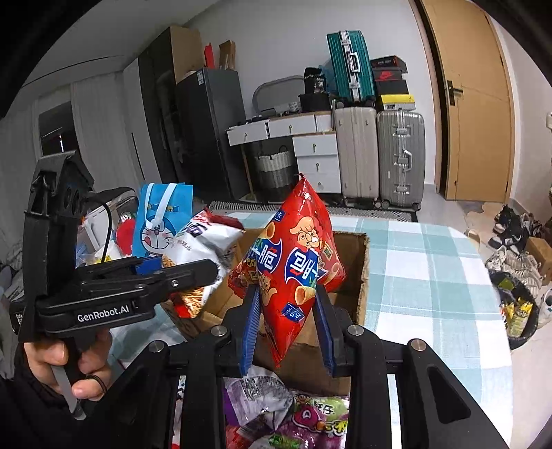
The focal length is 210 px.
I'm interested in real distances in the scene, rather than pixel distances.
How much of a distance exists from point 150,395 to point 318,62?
232.2 centimetres

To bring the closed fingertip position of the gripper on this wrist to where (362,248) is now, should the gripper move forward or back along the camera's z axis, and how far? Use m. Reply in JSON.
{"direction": "forward", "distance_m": 0.111}

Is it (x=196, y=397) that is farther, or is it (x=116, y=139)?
(x=116, y=139)

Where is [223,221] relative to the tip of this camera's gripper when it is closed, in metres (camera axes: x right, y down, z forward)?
(-0.063, -0.053, 0.074)

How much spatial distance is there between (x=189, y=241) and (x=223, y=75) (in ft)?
7.643

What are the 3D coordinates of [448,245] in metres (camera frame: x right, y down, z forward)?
(0.338, 0.014, 0.345)

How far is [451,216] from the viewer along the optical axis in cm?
132.3

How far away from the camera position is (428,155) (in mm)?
1601

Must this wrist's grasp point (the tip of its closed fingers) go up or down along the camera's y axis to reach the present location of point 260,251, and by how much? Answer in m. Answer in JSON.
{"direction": "up", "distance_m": 0.030}

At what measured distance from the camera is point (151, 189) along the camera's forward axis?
57.3cm

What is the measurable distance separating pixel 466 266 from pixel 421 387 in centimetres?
38.0

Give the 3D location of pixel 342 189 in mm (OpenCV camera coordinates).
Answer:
(476, -420, 1724)

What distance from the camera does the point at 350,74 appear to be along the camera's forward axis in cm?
118.2

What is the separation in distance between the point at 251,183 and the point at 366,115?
4.393 feet

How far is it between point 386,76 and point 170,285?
1.887 meters

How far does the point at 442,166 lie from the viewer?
154.8cm

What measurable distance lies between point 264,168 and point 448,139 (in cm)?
175.8

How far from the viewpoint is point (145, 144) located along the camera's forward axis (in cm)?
240.9

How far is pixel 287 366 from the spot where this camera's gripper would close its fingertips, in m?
0.067

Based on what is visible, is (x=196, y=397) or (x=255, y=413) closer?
(x=196, y=397)

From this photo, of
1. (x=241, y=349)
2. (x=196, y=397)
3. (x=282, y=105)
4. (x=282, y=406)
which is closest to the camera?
(x=196, y=397)

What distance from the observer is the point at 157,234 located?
22.79 inches

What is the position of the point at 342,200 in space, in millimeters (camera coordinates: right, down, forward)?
(484, -330, 1757)

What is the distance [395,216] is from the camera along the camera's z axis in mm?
1467

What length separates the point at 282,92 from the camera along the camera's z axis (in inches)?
70.08

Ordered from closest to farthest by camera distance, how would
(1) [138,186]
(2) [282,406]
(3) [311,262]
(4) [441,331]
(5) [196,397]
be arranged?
(5) [196,397]
(3) [311,262]
(2) [282,406]
(4) [441,331]
(1) [138,186]

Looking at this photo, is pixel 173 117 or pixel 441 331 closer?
pixel 441 331
